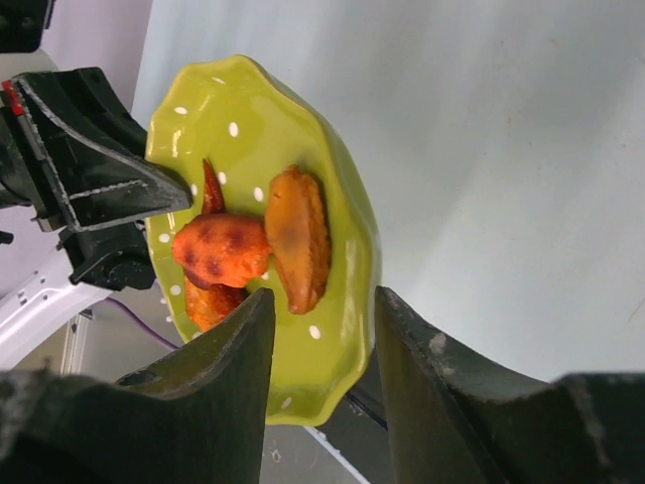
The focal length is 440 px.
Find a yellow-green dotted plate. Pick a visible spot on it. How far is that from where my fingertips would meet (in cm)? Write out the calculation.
Where the fingertips would meet: at (324, 294), depth ~ 14.9 cm
Yellow-green dotted plate: at (232, 120), depth ~ 22.5 cm
Ahead = object depth - fingertip depth = 22.5 - 14.9 = 7.6 cm
Right of the fingertips ~ -4.8 cm
Down from the fingertips ~ -8.1 cm
Total distance = sqrt(ahead**2 + right**2 + down**2) = sqrt(7.6**2 + (-4.8)**2 + (-8.1)**2) = 12.1 cm
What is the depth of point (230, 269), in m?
0.218
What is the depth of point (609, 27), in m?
0.269
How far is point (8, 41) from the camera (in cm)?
26.8
